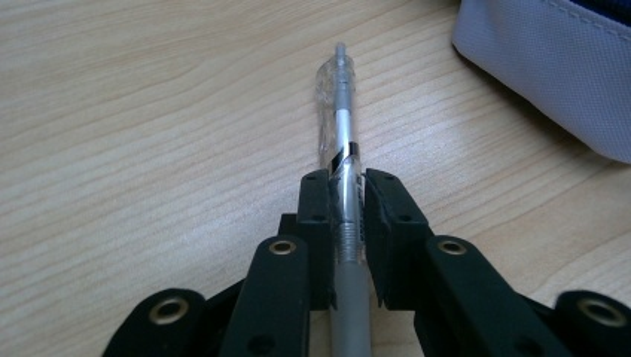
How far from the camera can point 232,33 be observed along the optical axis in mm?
158

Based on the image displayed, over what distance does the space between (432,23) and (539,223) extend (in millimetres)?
104

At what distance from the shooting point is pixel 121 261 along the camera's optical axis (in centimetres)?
11.1

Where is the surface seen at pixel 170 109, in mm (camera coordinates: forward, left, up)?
(139, 63, 30)

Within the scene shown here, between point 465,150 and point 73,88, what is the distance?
0.17 meters

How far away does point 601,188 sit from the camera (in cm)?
11.7

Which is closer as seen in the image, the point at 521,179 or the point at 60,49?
the point at 521,179

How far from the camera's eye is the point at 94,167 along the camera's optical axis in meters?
0.13

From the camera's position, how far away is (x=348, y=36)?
0.15m

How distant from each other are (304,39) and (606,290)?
151 mm

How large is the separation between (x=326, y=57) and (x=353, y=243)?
94 millimetres

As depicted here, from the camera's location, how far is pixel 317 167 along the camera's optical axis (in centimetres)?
11.5

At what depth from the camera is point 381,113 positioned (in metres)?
0.13

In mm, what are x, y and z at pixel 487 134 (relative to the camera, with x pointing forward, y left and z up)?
(128, -68, 18)

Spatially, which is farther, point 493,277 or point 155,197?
point 155,197

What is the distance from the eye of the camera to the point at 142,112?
0.454ft

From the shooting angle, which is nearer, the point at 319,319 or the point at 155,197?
the point at 319,319

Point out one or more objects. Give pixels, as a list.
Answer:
- pen (338, 112)
